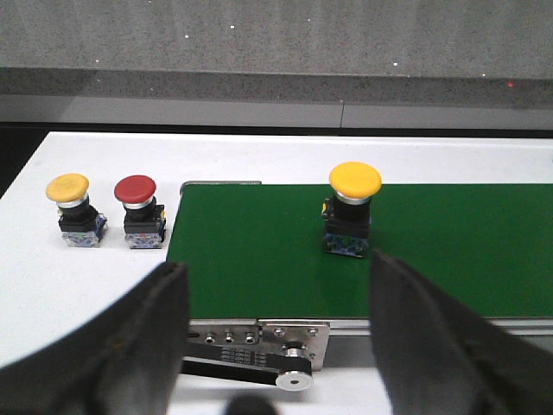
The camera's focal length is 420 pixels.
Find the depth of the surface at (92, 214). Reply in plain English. From where the picture was taken, the surface at (92, 214) is about 16.9 inches away.
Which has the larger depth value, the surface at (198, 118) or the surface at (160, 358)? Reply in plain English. Of the surface at (198, 118) and the surface at (160, 358), the more remote from the camera is the surface at (198, 118).
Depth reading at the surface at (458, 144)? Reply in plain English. The camera's distance to the surface at (458, 144) comes out to 23.2 inches.
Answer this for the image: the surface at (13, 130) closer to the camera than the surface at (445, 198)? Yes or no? no
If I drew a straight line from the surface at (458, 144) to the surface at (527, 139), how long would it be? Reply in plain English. The estimated distance from the surface at (527, 139) to the surface at (458, 144) is 4.0 inches.
